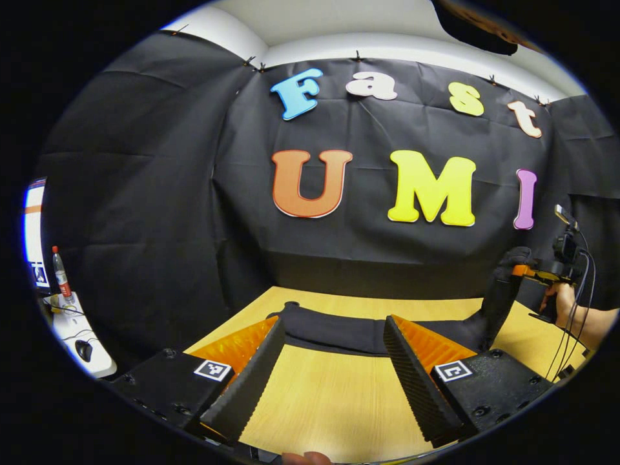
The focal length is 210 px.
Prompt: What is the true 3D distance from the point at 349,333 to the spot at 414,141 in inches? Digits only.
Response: 30.0

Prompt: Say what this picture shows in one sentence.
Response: A wide-angle view from a two-jawed gripper over a wooden table, with colourful letters on a black backdrop behind it.

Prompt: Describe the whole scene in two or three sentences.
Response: A gripper with two ridged black jaws and orange parts reaches over a light wooden table, where a long dark item lies. Behind it, a black sheet hangs with large coloured letters spelling "Fast UMI". A hand holds a device with cables at the right, and a bottle sits on a white surface at the left.

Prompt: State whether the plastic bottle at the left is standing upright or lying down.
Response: Standing upright

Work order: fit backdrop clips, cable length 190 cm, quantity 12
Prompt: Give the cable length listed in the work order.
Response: 190 cm

